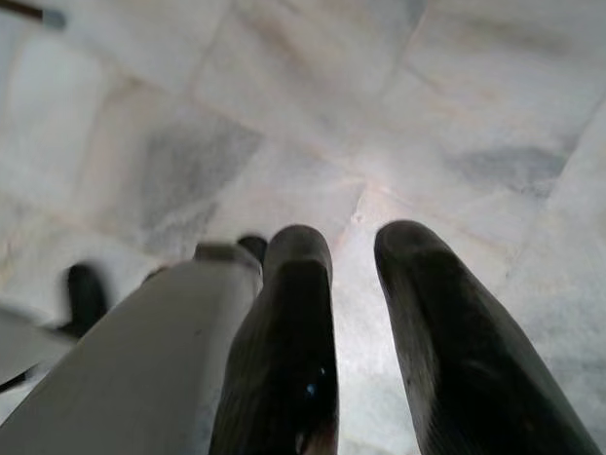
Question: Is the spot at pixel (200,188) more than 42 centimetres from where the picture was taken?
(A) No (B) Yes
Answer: B

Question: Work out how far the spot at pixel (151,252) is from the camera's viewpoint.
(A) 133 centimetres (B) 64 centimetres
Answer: B

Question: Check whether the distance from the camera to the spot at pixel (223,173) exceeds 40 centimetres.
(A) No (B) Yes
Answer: B

